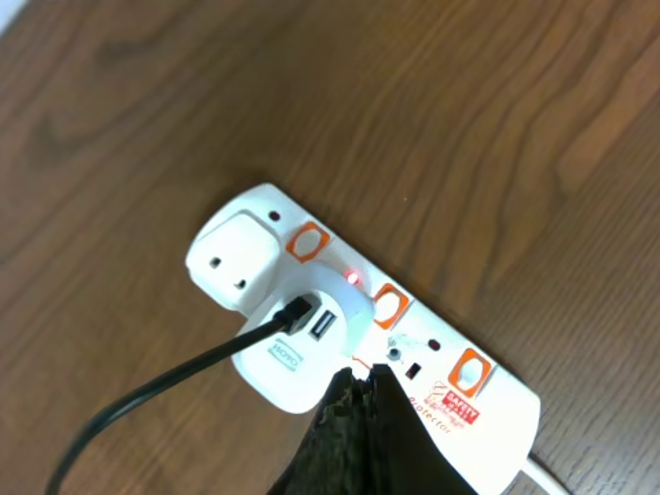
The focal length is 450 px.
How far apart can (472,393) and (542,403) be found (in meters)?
0.051

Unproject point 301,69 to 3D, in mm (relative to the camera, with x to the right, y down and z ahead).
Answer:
(-17, -112, 279)

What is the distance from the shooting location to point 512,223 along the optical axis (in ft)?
0.838

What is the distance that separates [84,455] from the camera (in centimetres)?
27.9

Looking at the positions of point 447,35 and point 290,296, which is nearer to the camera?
point 290,296

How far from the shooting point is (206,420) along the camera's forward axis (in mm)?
270

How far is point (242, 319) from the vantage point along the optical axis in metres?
0.271

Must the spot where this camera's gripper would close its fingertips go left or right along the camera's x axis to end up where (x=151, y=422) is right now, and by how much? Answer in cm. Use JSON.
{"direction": "left", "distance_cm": 11.1}

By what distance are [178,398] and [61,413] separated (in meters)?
0.078

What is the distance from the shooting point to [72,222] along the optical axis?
0.960ft

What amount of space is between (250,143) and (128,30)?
117 millimetres

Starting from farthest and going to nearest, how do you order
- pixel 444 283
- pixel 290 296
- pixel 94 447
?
1. pixel 94 447
2. pixel 444 283
3. pixel 290 296

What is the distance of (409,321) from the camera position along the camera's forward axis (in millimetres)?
234

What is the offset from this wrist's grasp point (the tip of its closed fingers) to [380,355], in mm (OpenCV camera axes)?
(23, 22, 137)

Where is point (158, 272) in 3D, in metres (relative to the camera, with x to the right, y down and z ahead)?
(-0.106, 0.016, 0.281)

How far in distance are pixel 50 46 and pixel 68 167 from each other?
86 millimetres

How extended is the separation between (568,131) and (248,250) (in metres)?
0.198

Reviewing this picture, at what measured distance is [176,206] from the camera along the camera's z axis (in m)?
0.283

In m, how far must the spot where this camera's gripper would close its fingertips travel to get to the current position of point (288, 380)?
0.117

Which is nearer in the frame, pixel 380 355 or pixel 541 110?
pixel 380 355

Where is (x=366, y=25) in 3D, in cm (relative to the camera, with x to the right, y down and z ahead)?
(2.3, -13.9, 27.6)

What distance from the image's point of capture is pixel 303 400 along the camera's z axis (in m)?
0.207

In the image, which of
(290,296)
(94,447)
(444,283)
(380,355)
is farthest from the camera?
(94,447)

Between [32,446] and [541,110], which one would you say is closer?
[541,110]

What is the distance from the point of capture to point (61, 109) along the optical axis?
30.0 centimetres

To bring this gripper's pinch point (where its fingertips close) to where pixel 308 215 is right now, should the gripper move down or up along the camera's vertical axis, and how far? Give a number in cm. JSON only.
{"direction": "up", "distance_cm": 5.2}

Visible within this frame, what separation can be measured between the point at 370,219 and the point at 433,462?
0.696 feet
